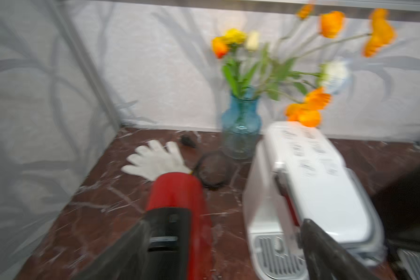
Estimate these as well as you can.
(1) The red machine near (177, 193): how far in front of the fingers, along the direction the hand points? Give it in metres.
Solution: Still 0.11 metres.
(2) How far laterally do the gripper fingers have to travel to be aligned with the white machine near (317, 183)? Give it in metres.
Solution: 0.11 metres right, more or less.
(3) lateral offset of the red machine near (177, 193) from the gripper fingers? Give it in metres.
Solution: I'd say 0.07 metres left.
